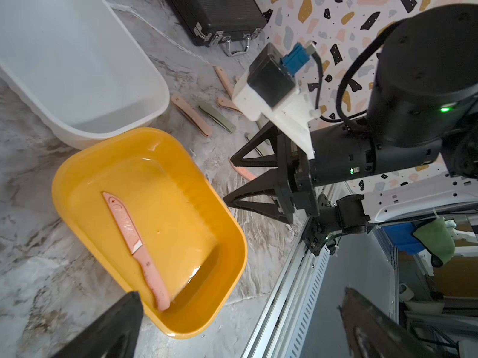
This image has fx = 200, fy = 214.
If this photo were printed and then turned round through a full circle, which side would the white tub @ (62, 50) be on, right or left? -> left
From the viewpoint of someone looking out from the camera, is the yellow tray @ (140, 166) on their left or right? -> left
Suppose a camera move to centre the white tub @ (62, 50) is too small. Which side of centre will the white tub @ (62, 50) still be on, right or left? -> left
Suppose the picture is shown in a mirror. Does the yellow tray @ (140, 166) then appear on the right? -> yes
